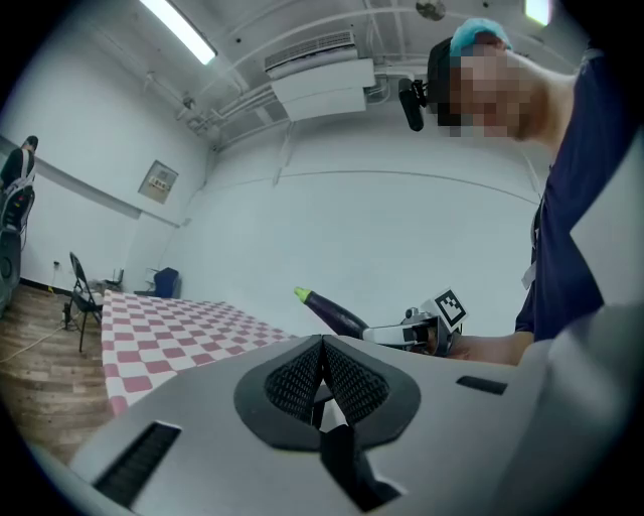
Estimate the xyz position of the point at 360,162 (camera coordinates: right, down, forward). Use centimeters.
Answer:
(32.1, -76.4, 108.4)

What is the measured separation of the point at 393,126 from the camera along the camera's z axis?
1.065 meters

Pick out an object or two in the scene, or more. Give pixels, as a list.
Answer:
- eggplant [337,313]

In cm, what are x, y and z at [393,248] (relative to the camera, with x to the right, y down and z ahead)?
(45.6, -5.8, 89.2)

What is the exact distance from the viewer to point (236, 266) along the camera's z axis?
4.090 feet

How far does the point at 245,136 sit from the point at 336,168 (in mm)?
1528

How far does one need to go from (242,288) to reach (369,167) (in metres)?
1.424

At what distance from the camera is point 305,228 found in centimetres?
110.3

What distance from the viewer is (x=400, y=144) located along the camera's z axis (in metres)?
1.014

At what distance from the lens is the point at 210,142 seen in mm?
1652

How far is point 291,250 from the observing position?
1.101 meters

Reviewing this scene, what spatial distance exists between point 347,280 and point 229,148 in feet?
8.068

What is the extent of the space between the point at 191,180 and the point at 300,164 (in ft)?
5.683

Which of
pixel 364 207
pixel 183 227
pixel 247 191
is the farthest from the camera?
pixel 183 227

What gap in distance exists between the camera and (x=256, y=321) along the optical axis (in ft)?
3.404

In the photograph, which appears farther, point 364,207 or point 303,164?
point 303,164

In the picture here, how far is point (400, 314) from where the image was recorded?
0.805 metres
